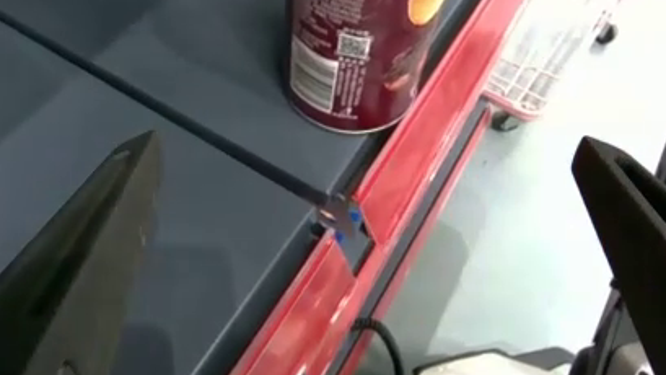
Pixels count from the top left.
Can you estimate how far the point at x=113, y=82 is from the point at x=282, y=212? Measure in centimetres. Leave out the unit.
11.3

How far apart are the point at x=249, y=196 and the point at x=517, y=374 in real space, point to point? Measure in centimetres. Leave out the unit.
82.8

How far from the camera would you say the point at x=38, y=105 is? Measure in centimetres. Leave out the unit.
25.1

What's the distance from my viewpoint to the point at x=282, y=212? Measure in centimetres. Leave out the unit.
23.1

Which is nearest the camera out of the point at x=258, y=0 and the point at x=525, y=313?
point at x=258, y=0

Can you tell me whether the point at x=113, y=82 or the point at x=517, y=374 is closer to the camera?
point at x=113, y=82

